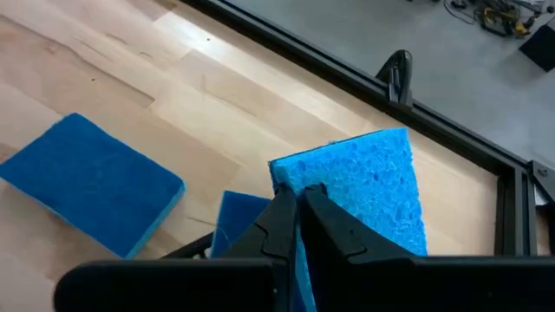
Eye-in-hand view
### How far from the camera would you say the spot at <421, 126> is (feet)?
about 1.0 feet

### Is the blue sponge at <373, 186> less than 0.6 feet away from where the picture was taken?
yes

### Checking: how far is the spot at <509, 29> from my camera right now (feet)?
about 7.7 feet

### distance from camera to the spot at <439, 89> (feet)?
about 5.8 feet

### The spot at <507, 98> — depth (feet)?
about 6.2 feet

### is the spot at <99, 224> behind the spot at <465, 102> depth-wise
no

